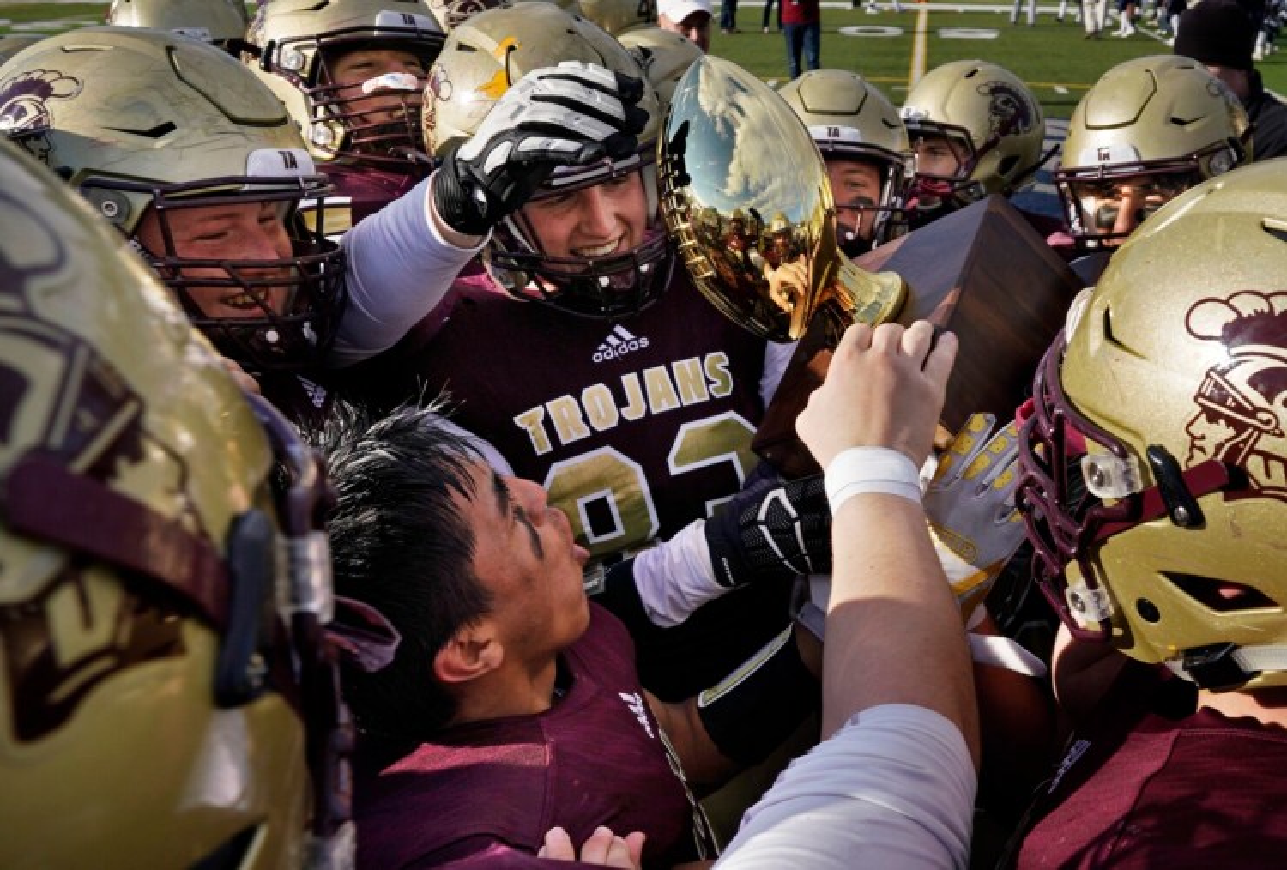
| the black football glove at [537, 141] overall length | 0.2 metres. |
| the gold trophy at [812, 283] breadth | 0.3 metres. |
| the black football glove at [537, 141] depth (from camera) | 1.5 metres. |
